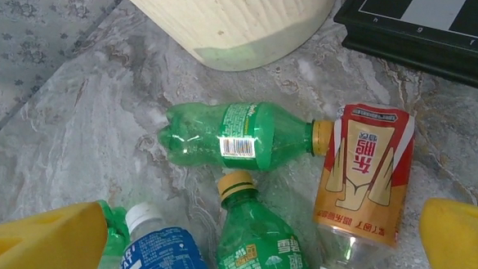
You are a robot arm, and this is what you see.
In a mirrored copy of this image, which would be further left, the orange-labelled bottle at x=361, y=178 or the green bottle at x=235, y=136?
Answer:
the orange-labelled bottle
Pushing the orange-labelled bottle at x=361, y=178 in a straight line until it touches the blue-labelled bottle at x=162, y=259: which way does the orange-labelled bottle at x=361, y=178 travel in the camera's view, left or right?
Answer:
left
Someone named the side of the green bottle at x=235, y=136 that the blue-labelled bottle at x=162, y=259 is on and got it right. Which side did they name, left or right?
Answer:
left
